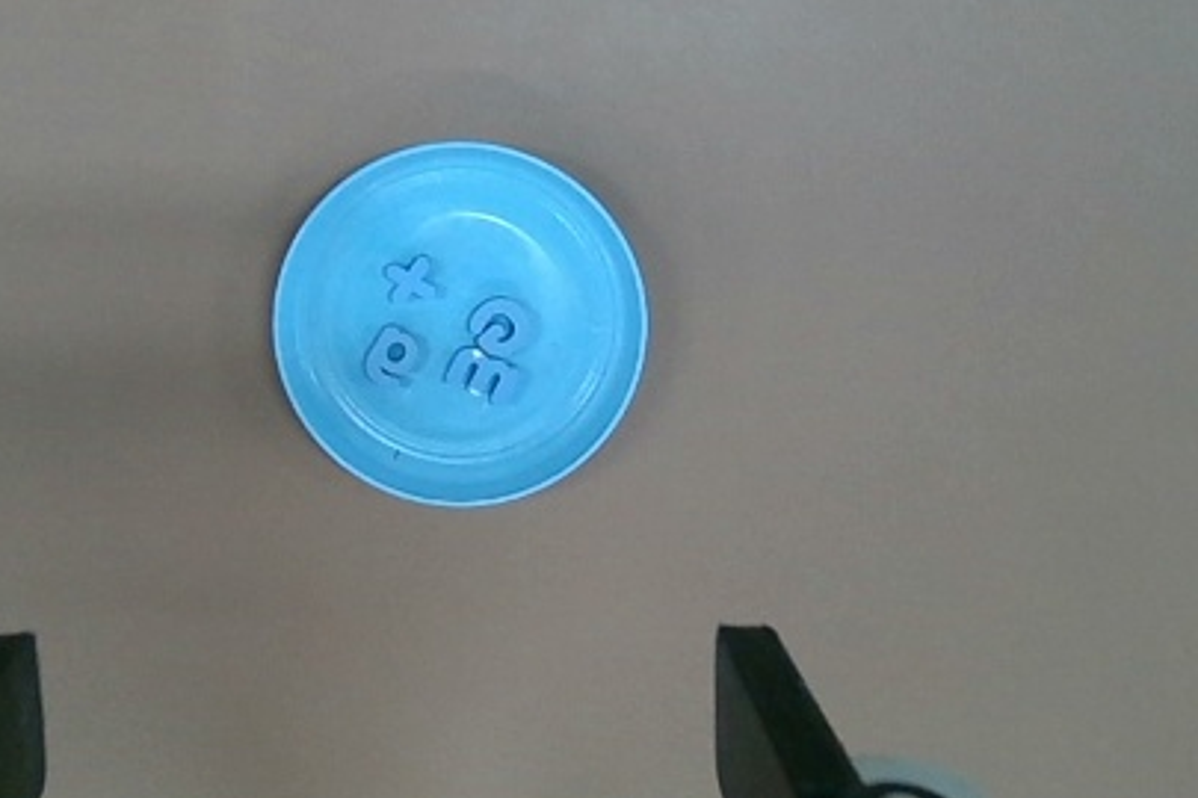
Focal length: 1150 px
Along the camera's viewing axis, the blue plate at [462, 317] is 24.6 in out.
The blue plate at [462, 317] is approximately 7.7 in in width.
